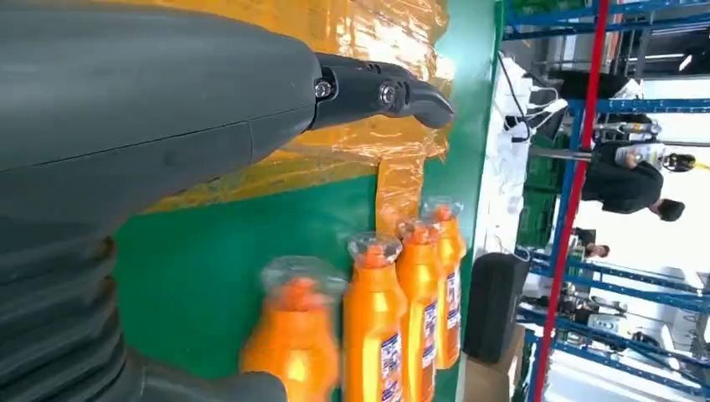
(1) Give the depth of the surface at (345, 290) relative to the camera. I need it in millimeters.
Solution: 441 mm
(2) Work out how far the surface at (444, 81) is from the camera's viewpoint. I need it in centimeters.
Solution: 61.2 cm
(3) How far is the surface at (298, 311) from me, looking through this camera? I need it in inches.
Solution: 12.5 in
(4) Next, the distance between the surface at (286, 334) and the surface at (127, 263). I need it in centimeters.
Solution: 14.0 cm
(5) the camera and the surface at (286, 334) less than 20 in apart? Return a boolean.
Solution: True
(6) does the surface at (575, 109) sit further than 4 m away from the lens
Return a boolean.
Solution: False
